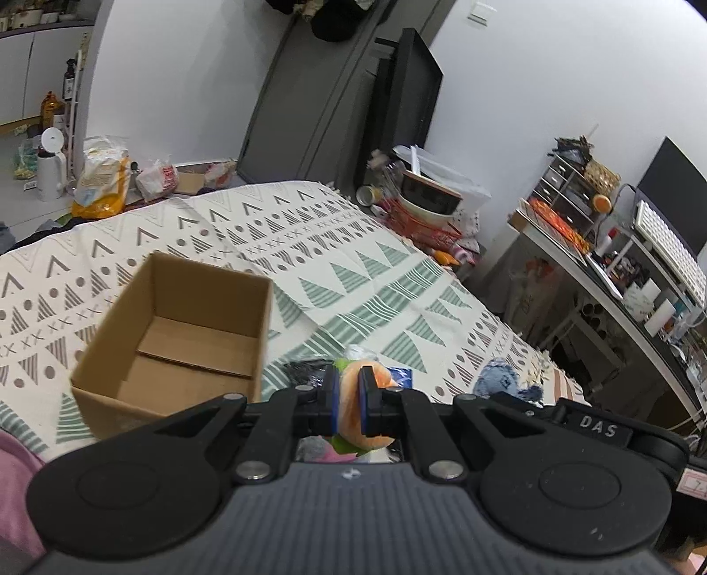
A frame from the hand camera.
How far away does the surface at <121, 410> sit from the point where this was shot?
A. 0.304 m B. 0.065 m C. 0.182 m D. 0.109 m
C
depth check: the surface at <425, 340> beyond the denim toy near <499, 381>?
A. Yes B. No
A
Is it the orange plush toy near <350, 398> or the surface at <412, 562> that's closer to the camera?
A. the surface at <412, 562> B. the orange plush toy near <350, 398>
A
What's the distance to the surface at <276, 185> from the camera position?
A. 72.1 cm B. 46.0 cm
A
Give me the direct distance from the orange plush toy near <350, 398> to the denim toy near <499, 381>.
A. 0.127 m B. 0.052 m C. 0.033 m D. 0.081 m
A
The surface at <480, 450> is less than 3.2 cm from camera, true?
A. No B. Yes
A
